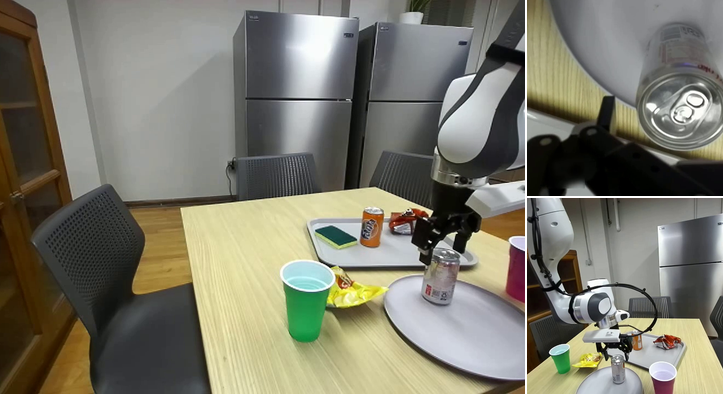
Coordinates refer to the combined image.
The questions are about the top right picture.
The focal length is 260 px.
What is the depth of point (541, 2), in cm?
24.0
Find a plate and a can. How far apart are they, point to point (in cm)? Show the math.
Plate: pixel (620, 3), depth: about 22.9 cm
Can: pixel (682, 93), depth: about 14.6 cm
Gap in the image plane: about 8.4 cm
Depth gap = 22.9 - 14.6 = 8.3 cm
Straight-line distance = sqrt(gap in the image plane^2 + depth gap^2) = sqrt(8.4^2 + 8.3^2) = 11.8 cm
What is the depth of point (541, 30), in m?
0.250
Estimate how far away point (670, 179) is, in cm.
8.0
